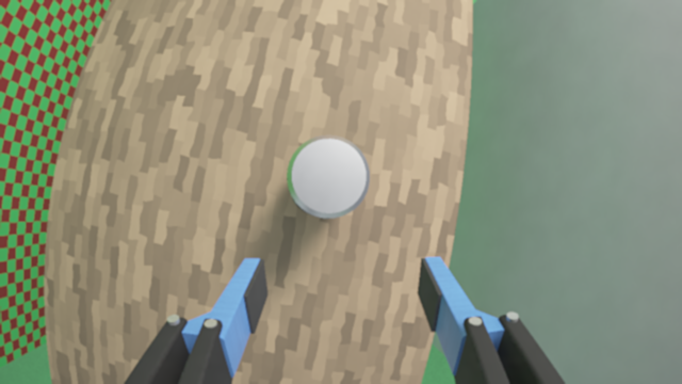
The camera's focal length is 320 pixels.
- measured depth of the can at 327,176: 25.0 cm.
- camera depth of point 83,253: 32.4 cm.
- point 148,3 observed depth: 35.1 cm.
